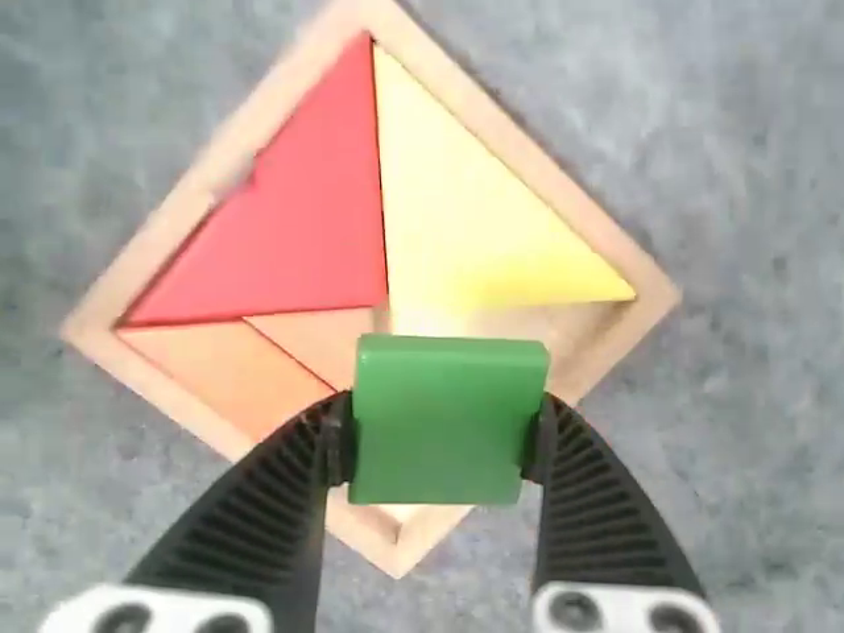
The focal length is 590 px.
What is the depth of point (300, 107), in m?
0.152
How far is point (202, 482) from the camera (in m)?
0.180
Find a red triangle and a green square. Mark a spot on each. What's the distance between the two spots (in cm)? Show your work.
Red triangle: at (290, 224), depth ≈ 15.7 cm
Green square: at (446, 420), depth ≈ 12.2 cm
Offset in the image plane ≈ 6.1 cm
Depth offset = 15.7 - 12.2 = 3.5 cm
Total distance = √(offset in the image plane² + depth offset²) = √(6.1² + 3.5²) = 7.0 cm
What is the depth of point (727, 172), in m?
0.169
